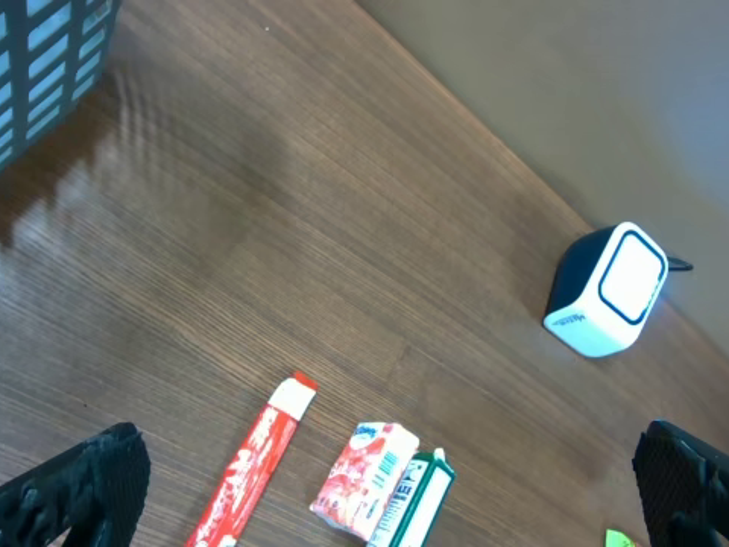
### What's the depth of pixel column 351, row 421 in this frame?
15.1 in.

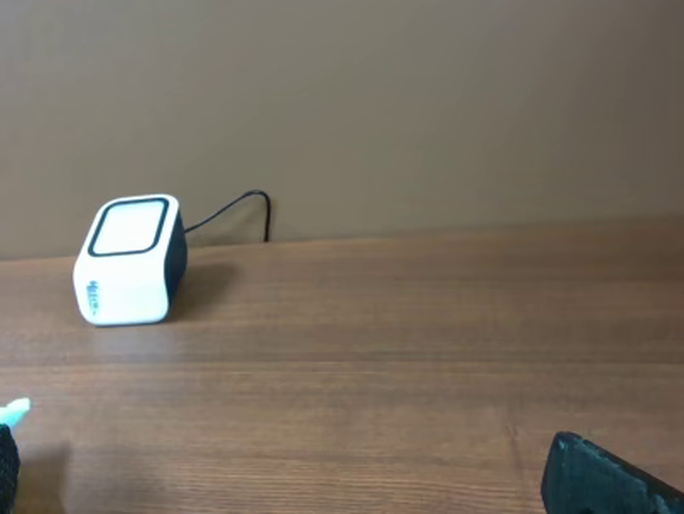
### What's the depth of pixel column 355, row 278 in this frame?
21.5 in.

